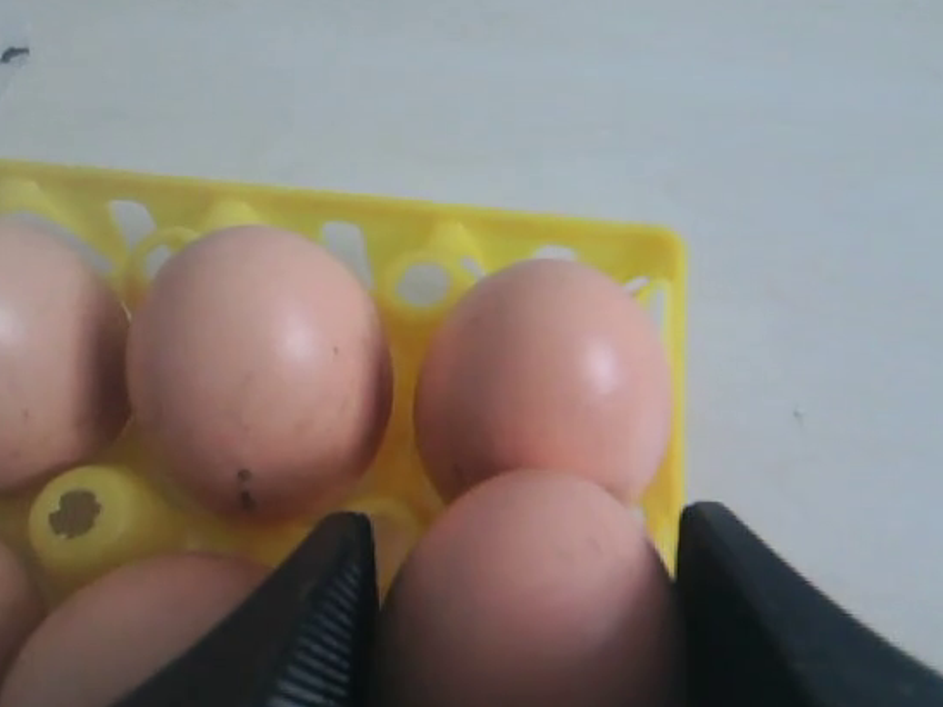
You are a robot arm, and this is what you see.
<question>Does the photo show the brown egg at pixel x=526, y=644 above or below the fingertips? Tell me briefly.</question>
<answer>The brown egg at pixel x=526, y=644 appears below the fingertips in the photo.</answer>
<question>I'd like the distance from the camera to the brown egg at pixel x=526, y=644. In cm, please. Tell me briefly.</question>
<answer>The brown egg at pixel x=526, y=644 lies at roughly 9.3 centimetres from the camera.</answer>
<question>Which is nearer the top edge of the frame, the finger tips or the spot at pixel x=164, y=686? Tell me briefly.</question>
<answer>The finger tips are nearer the top of the frame than the spot at pixel x=164, y=686.</answer>
